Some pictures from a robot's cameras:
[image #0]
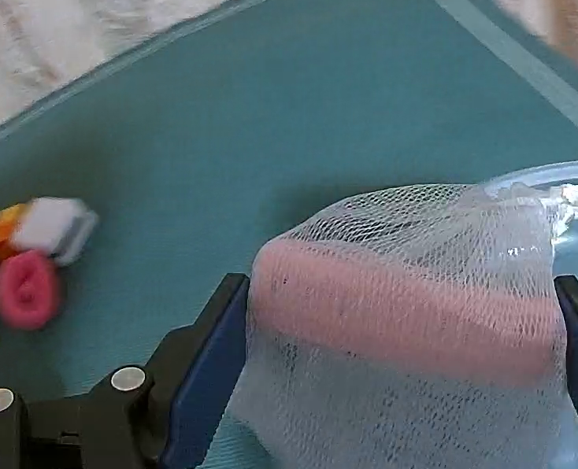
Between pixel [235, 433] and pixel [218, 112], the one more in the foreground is pixel [235, 433].
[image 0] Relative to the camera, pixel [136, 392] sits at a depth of eight centimetres.
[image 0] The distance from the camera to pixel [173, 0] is fifty-seven centimetres.
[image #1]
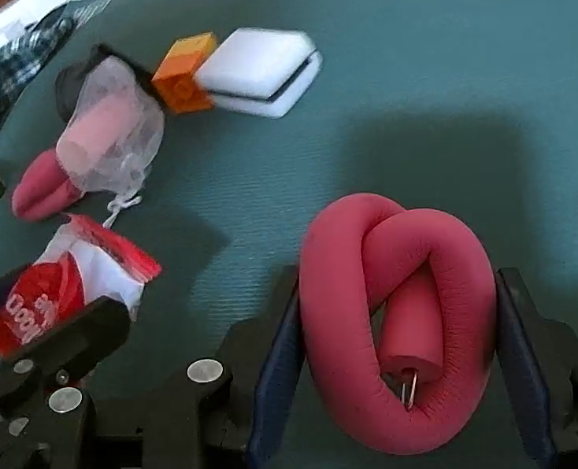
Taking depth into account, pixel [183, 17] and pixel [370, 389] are forty-one centimetres apart.
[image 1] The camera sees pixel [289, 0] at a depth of thirty-five centimetres.
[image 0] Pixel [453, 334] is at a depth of nine centimetres.
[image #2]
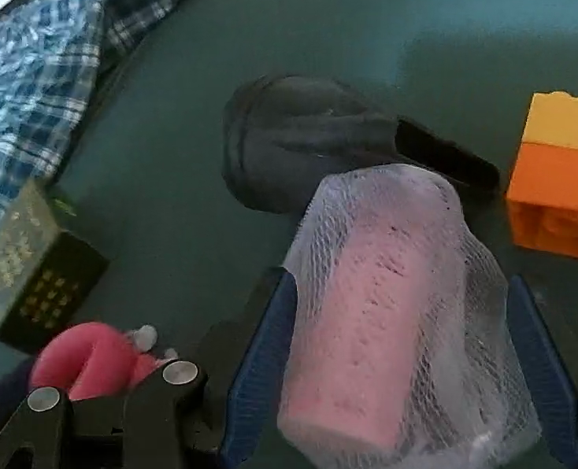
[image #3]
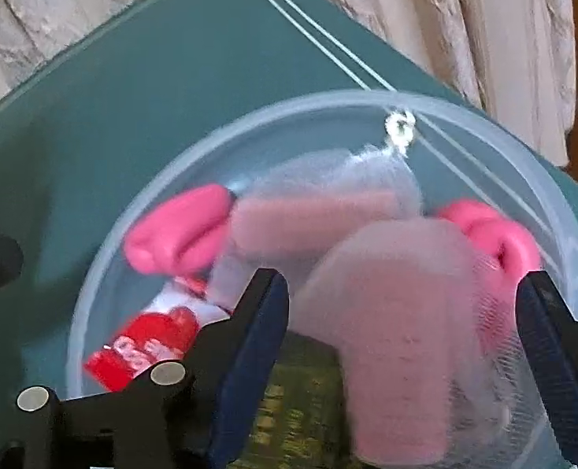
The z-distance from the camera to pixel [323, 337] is sixteen centimetres.
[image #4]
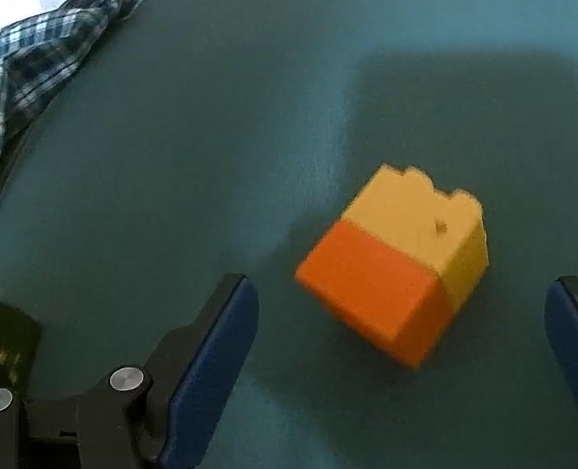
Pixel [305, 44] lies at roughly twenty-three centimetres from the camera.
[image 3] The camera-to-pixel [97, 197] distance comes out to thirty-five centimetres.
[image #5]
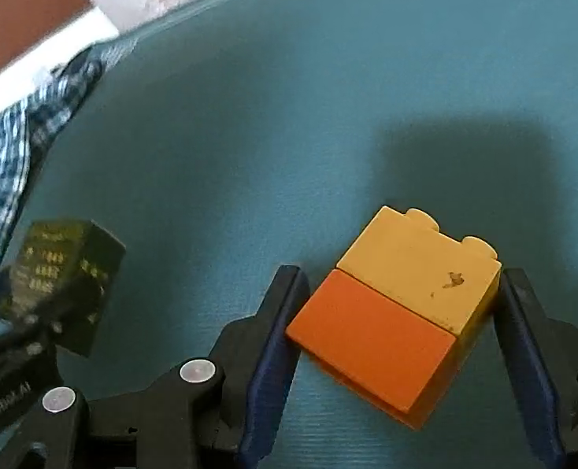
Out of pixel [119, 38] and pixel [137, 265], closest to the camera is pixel [137, 265].
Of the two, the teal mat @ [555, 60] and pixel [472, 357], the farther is the teal mat @ [555, 60].
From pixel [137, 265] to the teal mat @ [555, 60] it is twenty-eight centimetres.
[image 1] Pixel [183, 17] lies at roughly forty-one centimetres from the camera.
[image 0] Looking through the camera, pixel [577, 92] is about twenty-six centimetres away.
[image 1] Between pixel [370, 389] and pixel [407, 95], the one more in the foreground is pixel [370, 389].
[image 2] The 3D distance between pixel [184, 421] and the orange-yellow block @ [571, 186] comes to eleven centimetres.
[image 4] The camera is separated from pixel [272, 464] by thirteen centimetres.
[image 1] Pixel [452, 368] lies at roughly ten centimetres from the camera.
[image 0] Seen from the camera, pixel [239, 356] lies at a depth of eleven centimetres.
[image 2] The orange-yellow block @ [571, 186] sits eleven centimetres from the camera.
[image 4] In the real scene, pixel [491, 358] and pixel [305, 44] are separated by eighteen centimetres, point to point.
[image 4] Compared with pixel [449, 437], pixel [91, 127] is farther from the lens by fifteen centimetres.
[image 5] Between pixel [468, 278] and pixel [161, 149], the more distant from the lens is pixel [161, 149].
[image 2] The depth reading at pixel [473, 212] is fifteen centimetres.
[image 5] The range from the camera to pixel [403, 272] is ten centimetres.
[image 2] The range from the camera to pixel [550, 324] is nine centimetres.
